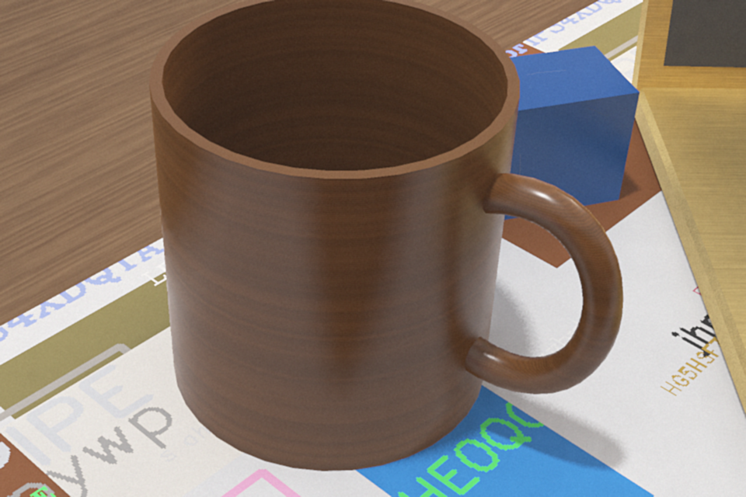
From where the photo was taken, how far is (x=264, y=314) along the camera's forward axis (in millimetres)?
293

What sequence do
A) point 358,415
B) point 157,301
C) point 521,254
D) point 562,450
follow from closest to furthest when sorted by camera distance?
1. point 358,415
2. point 562,450
3. point 157,301
4. point 521,254

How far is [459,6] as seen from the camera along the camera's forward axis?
7.247ft

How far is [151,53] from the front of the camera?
2034 millimetres

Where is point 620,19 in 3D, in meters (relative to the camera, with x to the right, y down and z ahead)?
(0.108, -0.100, 0.533)

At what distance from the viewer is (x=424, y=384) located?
31.4 centimetres

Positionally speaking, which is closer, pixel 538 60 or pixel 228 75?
pixel 228 75

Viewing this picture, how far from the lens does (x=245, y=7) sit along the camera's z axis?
0.33 m

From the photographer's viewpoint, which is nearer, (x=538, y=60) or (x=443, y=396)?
(x=443, y=396)

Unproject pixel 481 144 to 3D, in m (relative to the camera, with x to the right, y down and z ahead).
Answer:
(0.025, -0.024, 0.278)

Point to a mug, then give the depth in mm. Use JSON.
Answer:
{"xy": [350, 262], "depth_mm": 280}

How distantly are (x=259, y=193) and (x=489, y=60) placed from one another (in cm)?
8.0

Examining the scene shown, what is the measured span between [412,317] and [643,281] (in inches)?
4.81

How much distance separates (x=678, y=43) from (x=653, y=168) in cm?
5.1

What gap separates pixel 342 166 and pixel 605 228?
0.10 meters

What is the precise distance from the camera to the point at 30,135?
5.989 ft

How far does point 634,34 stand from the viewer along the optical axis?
523 mm

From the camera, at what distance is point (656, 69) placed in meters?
0.46
